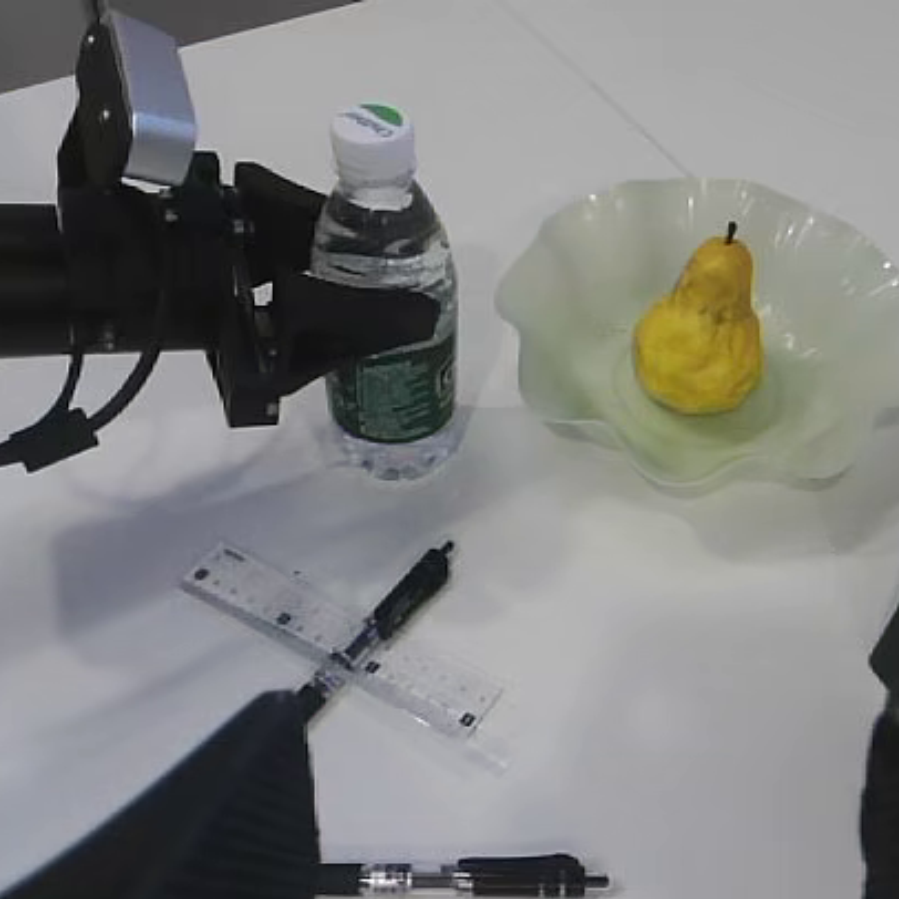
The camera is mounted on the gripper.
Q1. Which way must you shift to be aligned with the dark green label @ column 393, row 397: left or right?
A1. left

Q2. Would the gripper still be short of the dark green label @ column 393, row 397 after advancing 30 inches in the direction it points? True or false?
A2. false

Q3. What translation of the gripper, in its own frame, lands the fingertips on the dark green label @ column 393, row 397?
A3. left: 3.1 inches, down: 3.6 inches and forward: 14.4 inches

